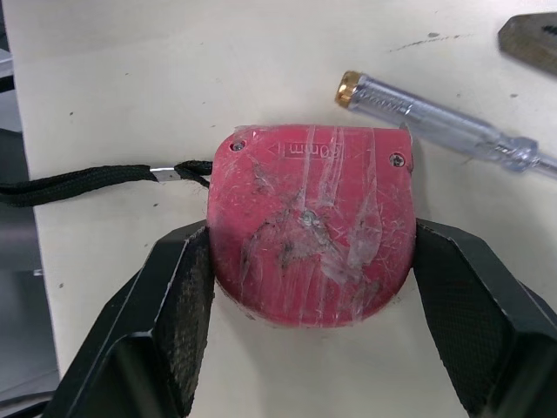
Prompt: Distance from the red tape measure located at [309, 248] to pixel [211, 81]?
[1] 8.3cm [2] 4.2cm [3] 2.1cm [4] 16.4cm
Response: 1

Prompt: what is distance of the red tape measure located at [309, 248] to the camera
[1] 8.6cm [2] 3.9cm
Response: 1

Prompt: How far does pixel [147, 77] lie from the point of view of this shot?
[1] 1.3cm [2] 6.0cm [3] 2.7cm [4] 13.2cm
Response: 4

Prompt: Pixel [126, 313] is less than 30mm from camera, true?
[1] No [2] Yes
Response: 1

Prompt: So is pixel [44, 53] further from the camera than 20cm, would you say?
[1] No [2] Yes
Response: 1

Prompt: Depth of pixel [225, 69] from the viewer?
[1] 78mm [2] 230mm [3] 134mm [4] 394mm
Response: 3

